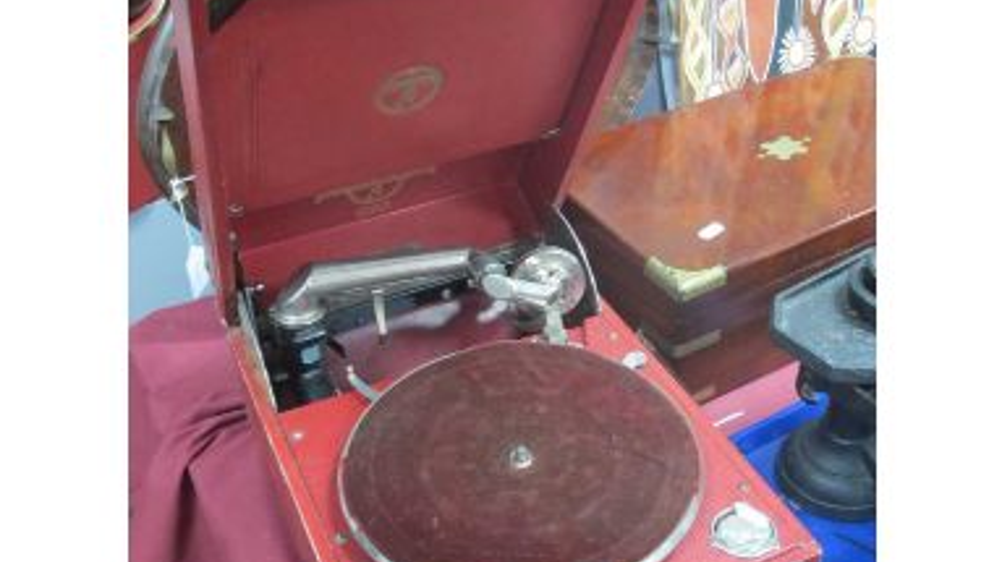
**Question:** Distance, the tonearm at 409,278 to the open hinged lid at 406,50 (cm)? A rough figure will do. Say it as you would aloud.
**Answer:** Eighteen centimetres.

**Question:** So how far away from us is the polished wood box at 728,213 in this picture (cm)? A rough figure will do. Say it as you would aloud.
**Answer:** One hundred twenty-seven centimetres.

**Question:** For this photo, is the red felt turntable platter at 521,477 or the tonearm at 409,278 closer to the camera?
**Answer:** The red felt turntable platter.

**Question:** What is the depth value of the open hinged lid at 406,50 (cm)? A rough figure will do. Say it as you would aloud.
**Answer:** Ninety-nine centimetres.

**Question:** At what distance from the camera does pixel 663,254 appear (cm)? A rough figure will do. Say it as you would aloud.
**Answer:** One hundred twenty-two centimetres.

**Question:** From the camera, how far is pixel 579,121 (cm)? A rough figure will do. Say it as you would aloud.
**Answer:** One hundred eleven centimetres.

